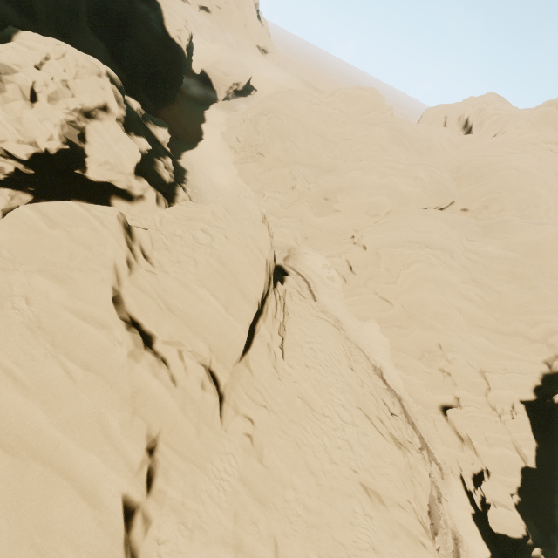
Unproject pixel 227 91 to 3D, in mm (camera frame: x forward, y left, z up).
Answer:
(55281, 10279, 37056)

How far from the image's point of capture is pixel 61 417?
7391 millimetres

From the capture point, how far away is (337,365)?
1617 centimetres

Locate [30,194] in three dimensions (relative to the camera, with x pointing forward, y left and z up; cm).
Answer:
(2158, 1918, 651)

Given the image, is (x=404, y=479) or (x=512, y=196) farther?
(x=512, y=196)

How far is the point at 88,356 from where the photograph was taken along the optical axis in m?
7.95

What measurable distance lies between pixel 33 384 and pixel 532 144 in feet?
157

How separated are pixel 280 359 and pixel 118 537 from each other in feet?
28.6

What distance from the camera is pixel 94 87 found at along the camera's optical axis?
22.0 metres

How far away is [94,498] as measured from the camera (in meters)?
7.11

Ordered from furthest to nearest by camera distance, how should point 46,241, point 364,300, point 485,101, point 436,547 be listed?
1. point 485,101
2. point 364,300
3. point 436,547
4. point 46,241

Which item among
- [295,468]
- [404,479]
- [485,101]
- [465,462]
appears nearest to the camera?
[295,468]

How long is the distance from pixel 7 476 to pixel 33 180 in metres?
21.7

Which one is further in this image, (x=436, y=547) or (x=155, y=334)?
(x=436, y=547)

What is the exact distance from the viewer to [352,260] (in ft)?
101

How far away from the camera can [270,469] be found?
10703mm

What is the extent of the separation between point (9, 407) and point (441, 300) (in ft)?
92.5

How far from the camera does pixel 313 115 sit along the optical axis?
124 ft

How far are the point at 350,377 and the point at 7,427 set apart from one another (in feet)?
47.1

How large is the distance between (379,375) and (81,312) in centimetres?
2395

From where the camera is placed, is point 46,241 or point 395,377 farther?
point 395,377

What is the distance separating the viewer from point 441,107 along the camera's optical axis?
156 feet

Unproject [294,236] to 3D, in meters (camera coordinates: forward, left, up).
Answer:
(34.22, -1.87, 5.19)
